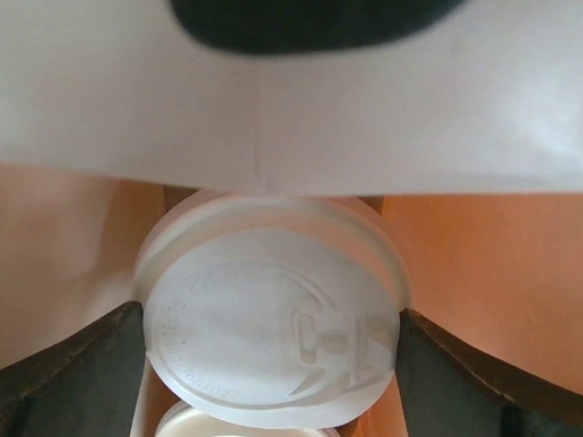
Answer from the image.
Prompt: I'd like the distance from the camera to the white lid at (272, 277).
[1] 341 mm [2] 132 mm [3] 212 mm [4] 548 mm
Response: 2

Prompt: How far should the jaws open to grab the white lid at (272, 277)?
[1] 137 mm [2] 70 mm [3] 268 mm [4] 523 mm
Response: 2

